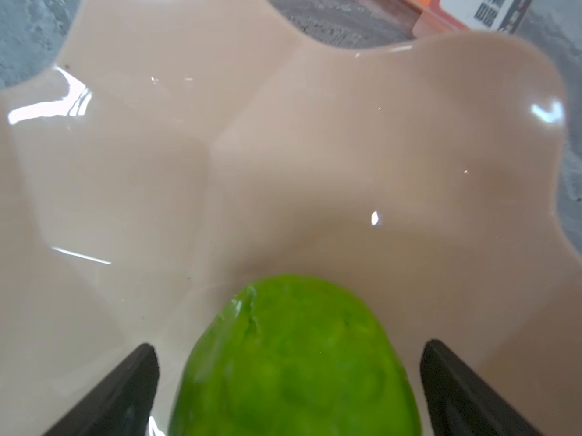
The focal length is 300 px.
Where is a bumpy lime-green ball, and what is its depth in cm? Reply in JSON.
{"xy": [293, 387], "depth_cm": 6.6}
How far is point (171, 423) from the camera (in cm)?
7.8
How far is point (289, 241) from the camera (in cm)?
11.9
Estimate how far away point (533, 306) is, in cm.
8.9
